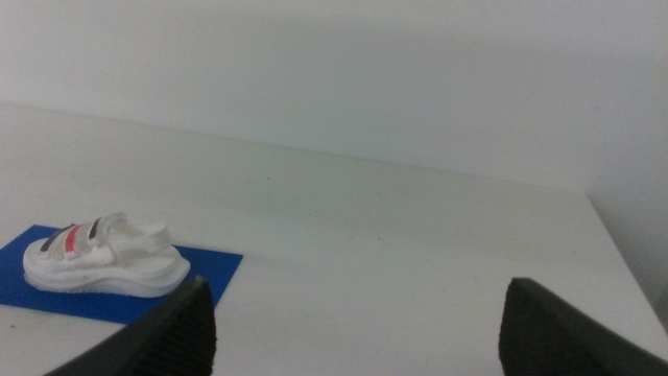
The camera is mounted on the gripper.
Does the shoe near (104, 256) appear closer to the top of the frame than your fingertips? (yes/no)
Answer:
yes
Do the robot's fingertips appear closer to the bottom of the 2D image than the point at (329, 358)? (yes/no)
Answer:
no
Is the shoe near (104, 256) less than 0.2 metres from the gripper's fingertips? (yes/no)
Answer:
no
